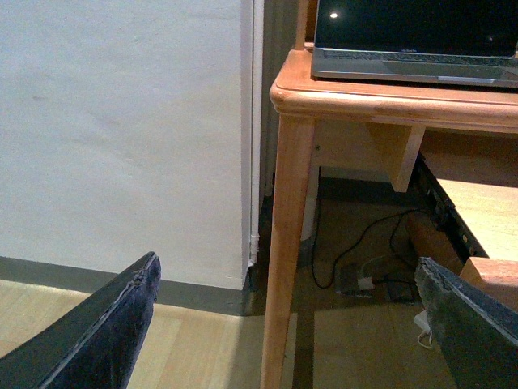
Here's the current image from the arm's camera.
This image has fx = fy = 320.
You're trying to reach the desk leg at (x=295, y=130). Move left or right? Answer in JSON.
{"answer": "right"}
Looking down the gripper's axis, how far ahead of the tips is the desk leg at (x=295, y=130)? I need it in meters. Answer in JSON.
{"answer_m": 0.257}
